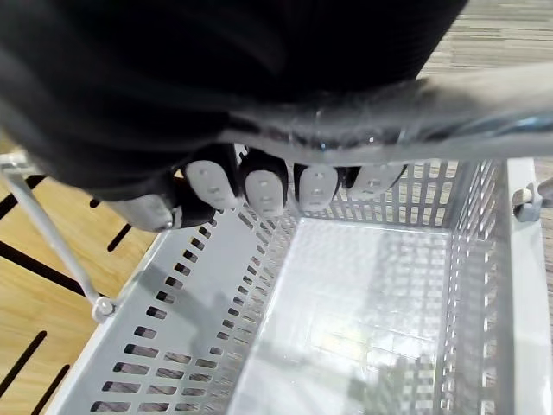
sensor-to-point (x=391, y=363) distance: 0.275 m.
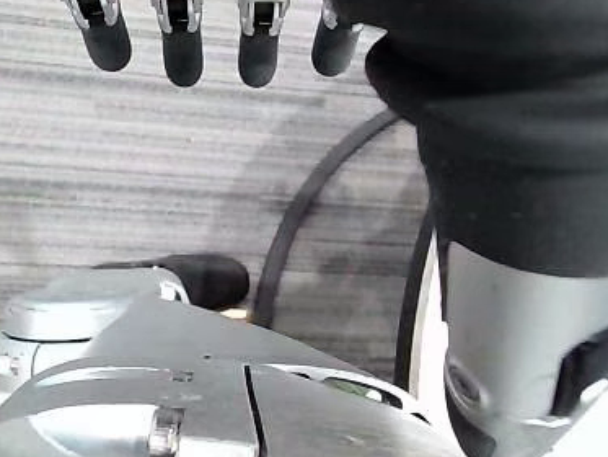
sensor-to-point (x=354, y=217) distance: 0.616 m.
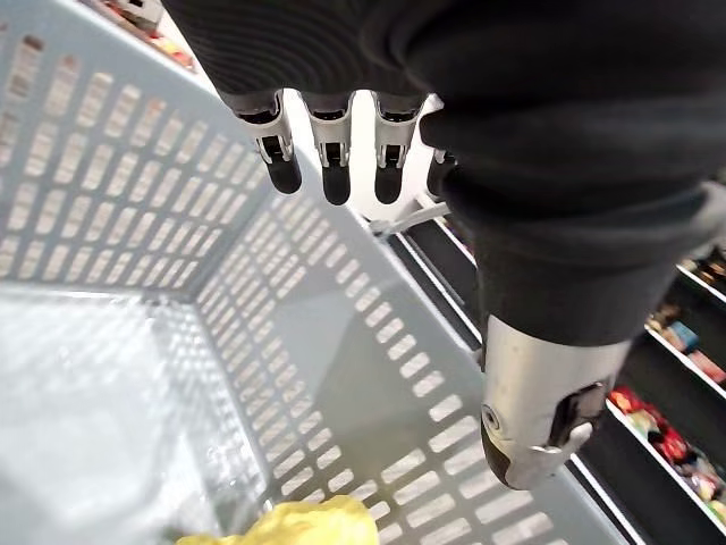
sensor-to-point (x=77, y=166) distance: 0.208 m.
